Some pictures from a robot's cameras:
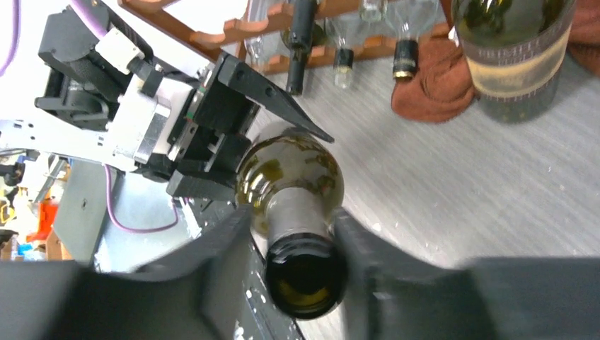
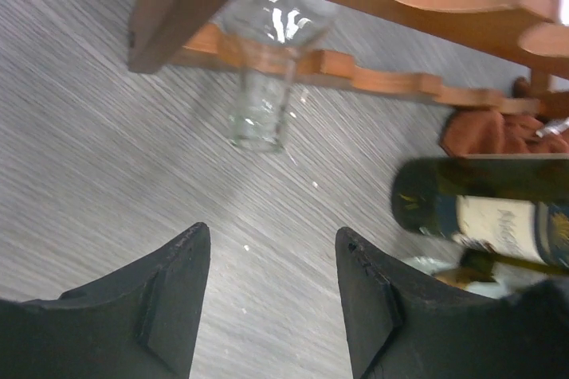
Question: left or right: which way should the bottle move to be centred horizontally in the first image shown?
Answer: left

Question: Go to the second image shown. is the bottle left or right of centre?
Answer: right

